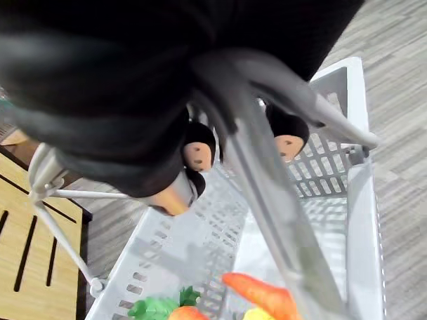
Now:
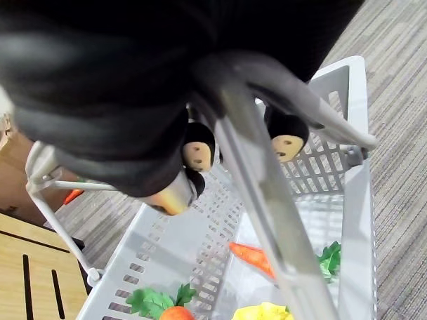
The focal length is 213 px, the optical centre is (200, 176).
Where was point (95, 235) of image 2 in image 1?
[103, 213]
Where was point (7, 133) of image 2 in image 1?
hidden
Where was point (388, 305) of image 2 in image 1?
out of view
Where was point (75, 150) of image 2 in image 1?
on the gripper
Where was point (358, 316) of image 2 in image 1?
out of view
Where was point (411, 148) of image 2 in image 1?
out of view
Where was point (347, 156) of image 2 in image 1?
on the gripper
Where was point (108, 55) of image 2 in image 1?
on the gripper
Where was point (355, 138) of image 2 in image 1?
on the gripper
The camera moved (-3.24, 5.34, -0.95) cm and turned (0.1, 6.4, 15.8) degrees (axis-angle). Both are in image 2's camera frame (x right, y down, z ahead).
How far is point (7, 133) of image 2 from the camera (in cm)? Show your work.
Same point in image 1: hidden, so can't triangulate
Estimated depth ≈ 126.6 cm
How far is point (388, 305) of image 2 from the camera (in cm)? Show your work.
Same point in image 1: out of view, so can't triangulate
Estimated depth ≈ 47.9 cm
